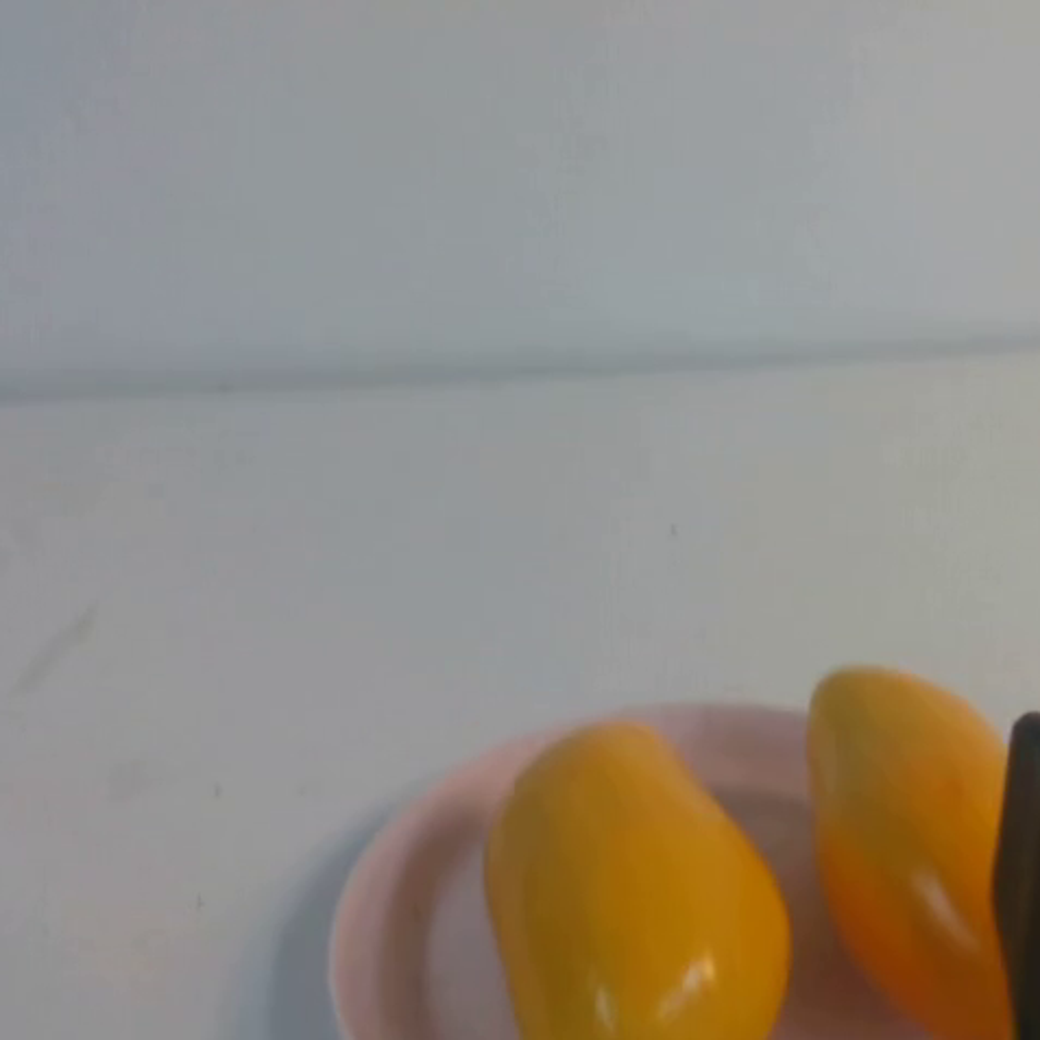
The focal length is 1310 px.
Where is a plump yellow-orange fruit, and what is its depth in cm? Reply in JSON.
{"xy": [635, 908], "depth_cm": 26.5}
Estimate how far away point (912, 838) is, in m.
0.29
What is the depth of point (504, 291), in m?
0.70
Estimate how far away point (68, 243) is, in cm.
65.7
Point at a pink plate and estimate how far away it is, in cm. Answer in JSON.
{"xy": [413, 958], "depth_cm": 33.2}
